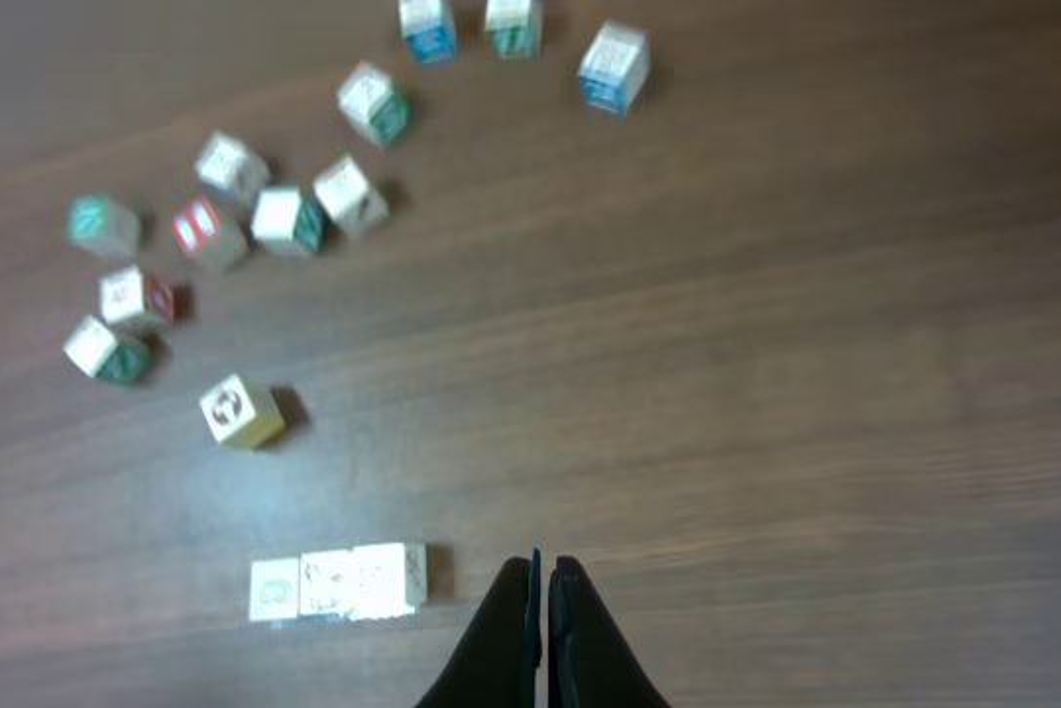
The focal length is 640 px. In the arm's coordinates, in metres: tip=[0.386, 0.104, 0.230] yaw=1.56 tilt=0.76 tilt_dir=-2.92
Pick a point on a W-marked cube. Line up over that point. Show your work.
W-marked cube: pixel (109, 354)
Spot straight below the gripper: (644, 564)
Error right in the picture ~ -0.337 m
Error up in the picture ~ 0.123 m
Picture right, in the arm's axes = (cos(yaw), sin(yaw)) = (cos(1.56), sin(1.56)) = (0.011, 1.000)
Picture up, in the arm's axes = (-sin(yaw), cos(yaw)) = (-1.000, 0.011)
Move = error right * picture right + error up * picture up = -0.337 * (0.011, 1.000) + 0.123 * (-1.000, 0.011) = (-0.127, -0.336) m
Goal = tip + move = (0.386, 0.104) + (-0.127, -0.336) = (0.259, -0.232) m
Distance to move = sqrt((-0.127)**2 + (-0.336)**2) = 0.359 m
Lined up already (within 0.02 m)? 0.359 >= 0.02, so no
